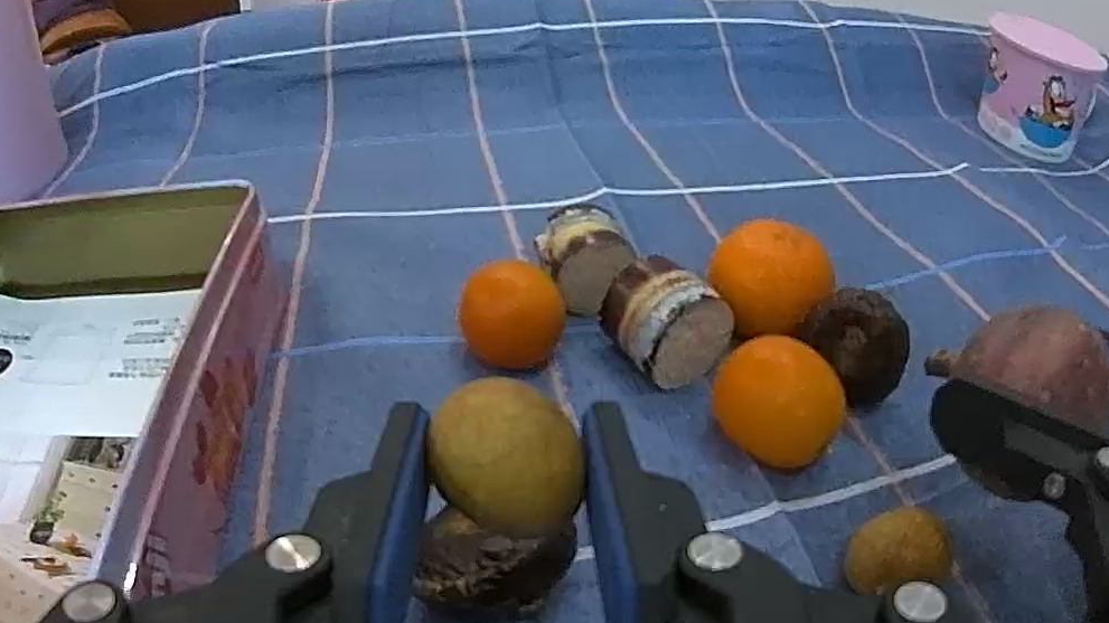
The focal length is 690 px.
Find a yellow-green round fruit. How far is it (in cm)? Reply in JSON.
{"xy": [508, 462], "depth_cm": 10.2}
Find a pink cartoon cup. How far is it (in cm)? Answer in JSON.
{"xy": [1042, 73], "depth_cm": 35.2}
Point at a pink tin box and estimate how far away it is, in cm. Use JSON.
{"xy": [153, 502], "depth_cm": 12.6}
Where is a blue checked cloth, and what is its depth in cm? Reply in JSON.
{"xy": [409, 139], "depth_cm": 38.3}
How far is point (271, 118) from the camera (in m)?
0.406
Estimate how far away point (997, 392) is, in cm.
11.1
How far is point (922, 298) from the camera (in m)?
0.243
